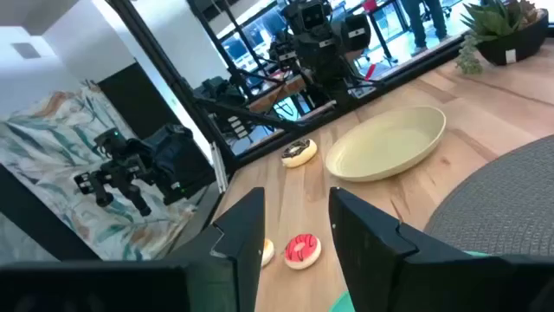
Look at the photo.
Prompt: Taking the red donut @ (303,251) as the reference, how far behind it is the surface at (204,48) in depth?
Response: 83.0 in

Prompt: Give the depth of the surface at (21,217) relative to the camera.
Response: 22.7 in

Prompt: Estimate the true distance between the chocolate-brown donut @ (299,153) and the red donut @ (303,251).
Response: 11.3 in

Prompt: Checking: how far is the surface at (222,149) from the surface at (61,43)?
Response: 107.5 in

Prompt: Which is closest to the camera between the surface at (278,263) and the chocolate-brown donut @ (299,153)?
Response: the surface at (278,263)

